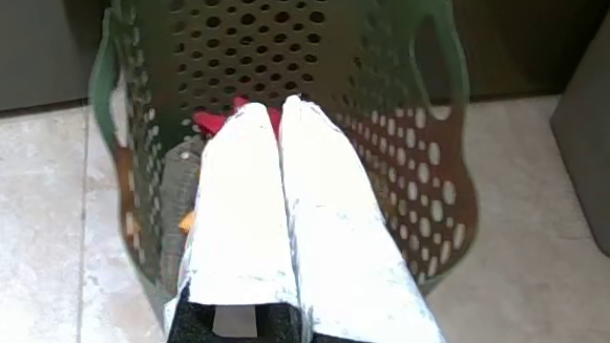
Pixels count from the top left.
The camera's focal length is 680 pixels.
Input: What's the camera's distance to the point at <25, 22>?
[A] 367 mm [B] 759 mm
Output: B
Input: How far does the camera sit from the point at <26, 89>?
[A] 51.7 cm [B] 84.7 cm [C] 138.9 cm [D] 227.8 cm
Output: B
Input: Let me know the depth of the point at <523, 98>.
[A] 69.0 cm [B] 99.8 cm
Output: B
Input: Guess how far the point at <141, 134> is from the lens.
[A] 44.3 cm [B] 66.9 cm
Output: B
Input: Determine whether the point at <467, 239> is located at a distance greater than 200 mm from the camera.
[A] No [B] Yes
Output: B
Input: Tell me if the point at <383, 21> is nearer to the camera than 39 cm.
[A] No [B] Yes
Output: A
